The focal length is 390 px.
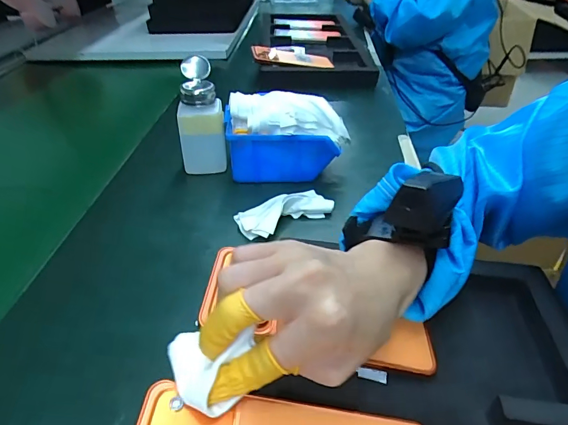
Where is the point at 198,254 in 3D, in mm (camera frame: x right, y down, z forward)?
(-82, 41, 375)

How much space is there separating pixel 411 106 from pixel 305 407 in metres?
1.038

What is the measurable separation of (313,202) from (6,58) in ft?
2.495

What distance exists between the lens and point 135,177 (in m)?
0.474

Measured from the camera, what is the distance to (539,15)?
48.43 inches

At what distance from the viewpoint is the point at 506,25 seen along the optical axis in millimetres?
1185

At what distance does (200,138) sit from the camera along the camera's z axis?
44.4 centimetres

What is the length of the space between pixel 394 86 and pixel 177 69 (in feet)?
2.040

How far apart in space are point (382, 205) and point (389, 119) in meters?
0.373

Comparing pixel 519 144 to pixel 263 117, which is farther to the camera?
pixel 263 117

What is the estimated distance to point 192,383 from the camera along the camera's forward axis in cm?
20.8

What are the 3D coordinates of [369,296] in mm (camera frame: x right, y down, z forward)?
(47, 46, 212)

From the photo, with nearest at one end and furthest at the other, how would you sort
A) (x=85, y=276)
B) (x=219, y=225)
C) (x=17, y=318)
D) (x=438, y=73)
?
(x=17, y=318)
(x=85, y=276)
(x=219, y=225)
(x=438, y=73)

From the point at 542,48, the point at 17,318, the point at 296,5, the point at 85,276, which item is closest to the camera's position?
the point at 17,318

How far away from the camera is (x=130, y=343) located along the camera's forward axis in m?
0.295

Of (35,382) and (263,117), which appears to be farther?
(263,117)

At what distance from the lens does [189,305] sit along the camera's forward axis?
32.6cm

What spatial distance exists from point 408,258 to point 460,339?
0.262 feet

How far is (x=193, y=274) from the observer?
13.94 inches

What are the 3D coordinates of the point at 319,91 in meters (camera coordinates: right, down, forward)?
(0.066, -0.227, 0.726)

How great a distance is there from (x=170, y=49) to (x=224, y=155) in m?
0.497

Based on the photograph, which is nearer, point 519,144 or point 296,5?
point 519,144

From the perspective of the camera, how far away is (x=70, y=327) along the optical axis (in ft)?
0.977
